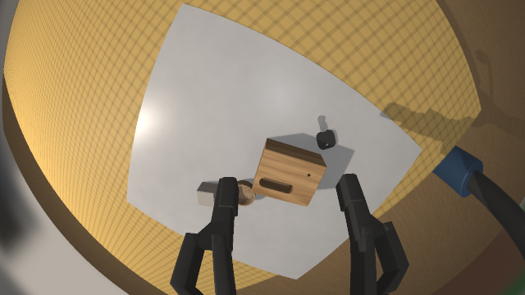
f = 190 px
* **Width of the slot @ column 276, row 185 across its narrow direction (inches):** 0.5 inches
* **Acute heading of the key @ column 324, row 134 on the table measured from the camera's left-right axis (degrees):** 71°
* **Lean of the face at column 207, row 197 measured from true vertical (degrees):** 90°
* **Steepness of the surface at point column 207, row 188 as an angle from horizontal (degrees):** 89°
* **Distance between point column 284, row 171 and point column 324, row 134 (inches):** 2.8 inches
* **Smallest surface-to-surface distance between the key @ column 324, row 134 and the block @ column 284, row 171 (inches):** 0.3 inches
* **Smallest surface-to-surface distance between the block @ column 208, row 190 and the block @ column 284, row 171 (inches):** 2.2 inches
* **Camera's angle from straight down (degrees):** 22°
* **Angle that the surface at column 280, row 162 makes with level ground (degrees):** 0°
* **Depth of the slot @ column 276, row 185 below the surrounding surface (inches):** 0.7 inches
